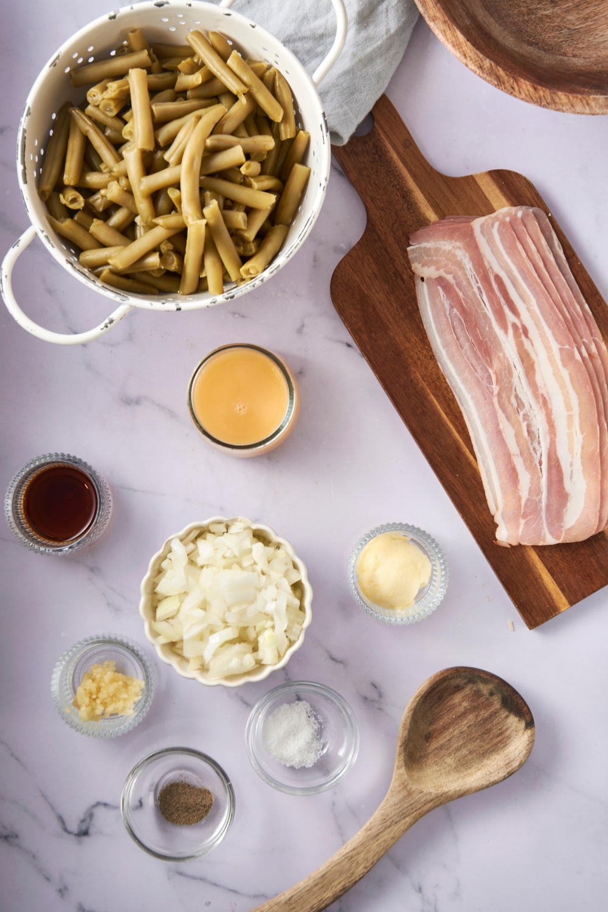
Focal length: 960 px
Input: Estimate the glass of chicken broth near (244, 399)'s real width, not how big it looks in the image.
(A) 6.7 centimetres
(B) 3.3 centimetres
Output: A
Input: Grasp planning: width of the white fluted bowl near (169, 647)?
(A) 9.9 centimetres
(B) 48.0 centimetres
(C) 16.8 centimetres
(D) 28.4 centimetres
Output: A
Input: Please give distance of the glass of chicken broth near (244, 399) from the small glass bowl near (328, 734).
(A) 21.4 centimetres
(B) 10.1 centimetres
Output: A
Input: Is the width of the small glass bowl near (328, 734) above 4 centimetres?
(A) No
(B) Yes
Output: B
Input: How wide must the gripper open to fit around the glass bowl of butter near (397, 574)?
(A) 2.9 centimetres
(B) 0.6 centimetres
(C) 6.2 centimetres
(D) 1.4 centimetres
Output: C
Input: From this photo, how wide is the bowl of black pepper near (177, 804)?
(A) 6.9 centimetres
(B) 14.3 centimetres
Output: A
